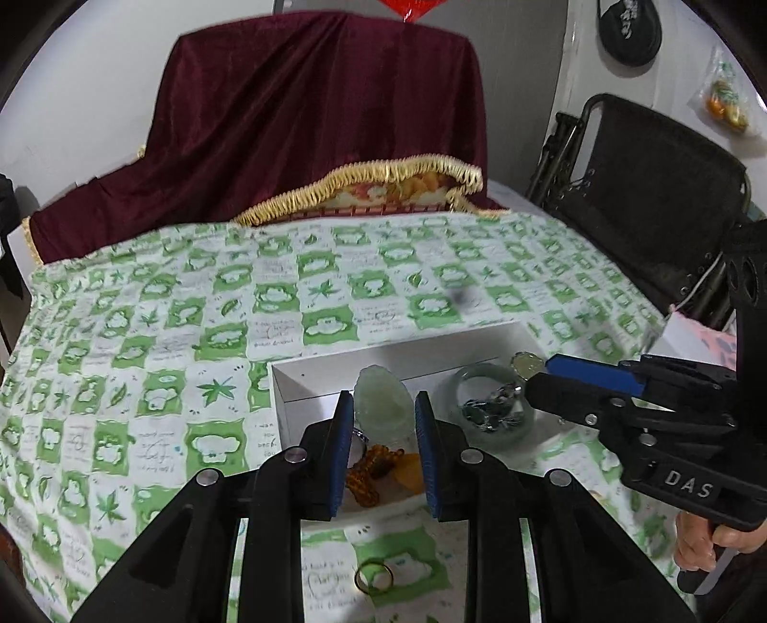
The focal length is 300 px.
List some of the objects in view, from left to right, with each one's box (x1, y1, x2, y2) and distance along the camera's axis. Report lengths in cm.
1. white rectangular box: [270, 322, 563, 467], 18.9 cm
2. pale jade bangle: [442, 363, 535, 449], 17.9 cm

